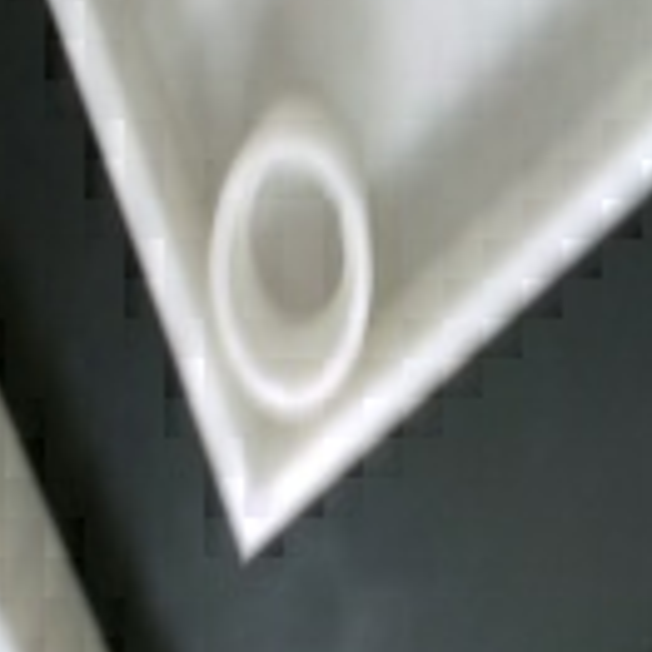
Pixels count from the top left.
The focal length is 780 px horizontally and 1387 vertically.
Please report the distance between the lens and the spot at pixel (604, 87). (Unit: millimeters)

175

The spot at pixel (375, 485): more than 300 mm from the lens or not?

no

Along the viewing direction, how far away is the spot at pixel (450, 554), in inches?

7.8

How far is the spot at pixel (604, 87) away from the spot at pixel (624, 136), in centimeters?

2.2

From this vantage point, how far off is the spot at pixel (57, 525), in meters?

0.198

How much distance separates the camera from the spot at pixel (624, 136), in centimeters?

15.5

